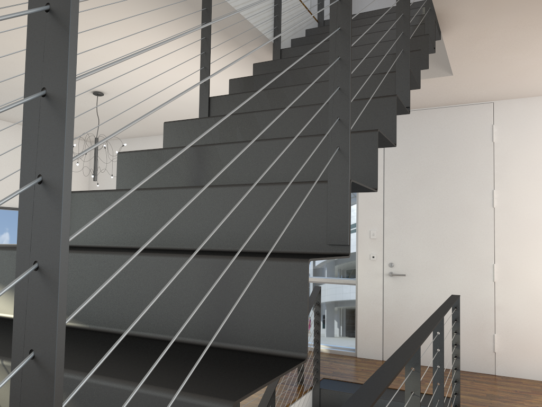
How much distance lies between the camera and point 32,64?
37cm

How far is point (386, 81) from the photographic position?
5.72 ft

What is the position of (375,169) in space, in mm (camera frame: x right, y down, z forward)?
(276, -123, 1247)

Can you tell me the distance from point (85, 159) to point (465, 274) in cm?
446

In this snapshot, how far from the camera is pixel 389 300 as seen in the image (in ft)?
13.5

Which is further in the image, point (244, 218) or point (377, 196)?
point (377, 196)

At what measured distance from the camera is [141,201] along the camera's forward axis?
127cm

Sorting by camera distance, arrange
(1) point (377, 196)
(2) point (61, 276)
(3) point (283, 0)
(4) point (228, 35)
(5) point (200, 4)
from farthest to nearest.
(1) point (377, 196) → (3) point (283, 0) → (4) point (228, 35) → (5) point (200, 4) → (2) point (61, 276)

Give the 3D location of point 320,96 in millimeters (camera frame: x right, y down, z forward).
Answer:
(196, -471, 1856)

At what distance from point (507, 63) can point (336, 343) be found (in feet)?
8.93

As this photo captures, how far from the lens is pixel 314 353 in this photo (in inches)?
132

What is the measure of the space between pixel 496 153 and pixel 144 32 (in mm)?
2840

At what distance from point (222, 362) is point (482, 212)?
11.7ft

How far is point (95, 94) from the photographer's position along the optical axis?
379 centimetres

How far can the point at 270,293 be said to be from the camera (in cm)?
82

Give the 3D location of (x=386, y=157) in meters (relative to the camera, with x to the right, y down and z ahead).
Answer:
(1.03, -0.52, 4.19)

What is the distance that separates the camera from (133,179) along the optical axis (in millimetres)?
1615

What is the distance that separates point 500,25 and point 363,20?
874mm

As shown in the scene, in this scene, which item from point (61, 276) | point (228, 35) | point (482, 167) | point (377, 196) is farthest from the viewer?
point (377, 196)

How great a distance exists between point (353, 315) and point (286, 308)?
12.1 ft

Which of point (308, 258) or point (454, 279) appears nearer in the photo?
point (308, 258)

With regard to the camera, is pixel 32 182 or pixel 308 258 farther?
pixel 308 258

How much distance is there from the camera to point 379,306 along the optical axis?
4.15 metres
